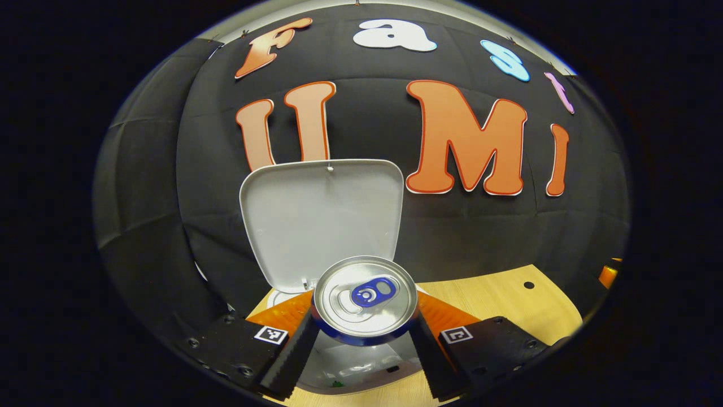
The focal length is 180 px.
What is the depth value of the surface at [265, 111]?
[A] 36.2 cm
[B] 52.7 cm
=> [A]
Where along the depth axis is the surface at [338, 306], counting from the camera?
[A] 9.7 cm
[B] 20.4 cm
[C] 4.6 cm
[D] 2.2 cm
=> [A]
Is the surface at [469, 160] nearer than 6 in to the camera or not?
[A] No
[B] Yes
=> [A]
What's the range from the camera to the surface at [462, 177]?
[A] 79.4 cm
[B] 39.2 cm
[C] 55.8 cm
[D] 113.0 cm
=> [B]
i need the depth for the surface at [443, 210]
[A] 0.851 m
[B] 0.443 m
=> [B]
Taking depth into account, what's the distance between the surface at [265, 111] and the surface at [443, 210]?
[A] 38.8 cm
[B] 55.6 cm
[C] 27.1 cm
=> [B]
